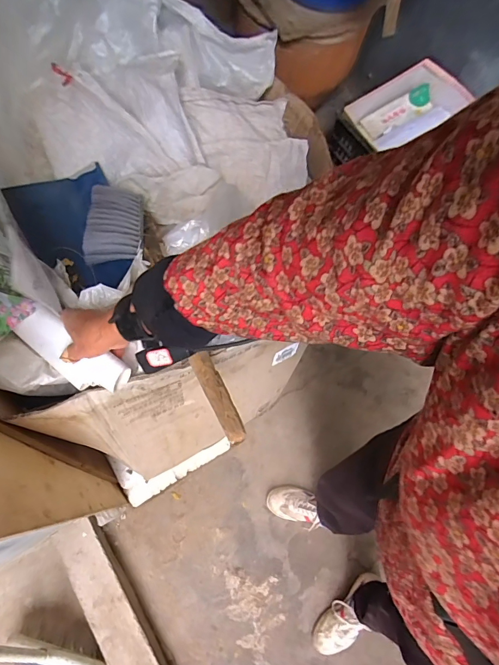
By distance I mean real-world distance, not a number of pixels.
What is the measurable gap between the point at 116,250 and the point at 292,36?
105.2 cm

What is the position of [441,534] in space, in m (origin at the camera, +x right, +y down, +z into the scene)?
(0.111, 0.124, 0.232)

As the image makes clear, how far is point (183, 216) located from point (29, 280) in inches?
13.82

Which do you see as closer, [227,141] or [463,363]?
[463,363]

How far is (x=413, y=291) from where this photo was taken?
21.5 cm

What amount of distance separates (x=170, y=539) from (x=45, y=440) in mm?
583

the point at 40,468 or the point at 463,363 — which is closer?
the point at 463,363

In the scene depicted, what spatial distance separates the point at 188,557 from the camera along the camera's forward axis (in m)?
0.960

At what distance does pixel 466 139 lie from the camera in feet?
0.596

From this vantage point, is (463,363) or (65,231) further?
(65,231)

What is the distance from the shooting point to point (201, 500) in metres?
1.036

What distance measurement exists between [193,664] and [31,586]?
0.476 m

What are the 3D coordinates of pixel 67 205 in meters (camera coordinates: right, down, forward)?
(-0.353, -0.230, 0.721)

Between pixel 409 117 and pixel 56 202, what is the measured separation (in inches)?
47.77

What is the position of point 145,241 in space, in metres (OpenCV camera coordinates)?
(-0.181, -0.141, 0.641)

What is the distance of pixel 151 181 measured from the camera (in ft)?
2.447

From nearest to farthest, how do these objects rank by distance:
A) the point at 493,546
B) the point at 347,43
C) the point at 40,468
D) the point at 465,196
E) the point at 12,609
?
the point at 465,196, the point at 493,546, the point at 40,468, the point at 12,609, the point at 347,43

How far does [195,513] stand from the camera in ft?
3.335

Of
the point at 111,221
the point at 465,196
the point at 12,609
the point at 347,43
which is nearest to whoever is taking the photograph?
the point at 465,196

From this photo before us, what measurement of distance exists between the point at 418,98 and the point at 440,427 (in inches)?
58.11

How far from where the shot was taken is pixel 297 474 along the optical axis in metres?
1.128

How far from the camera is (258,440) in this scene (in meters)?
1.134

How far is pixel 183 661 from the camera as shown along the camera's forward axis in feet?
2.774
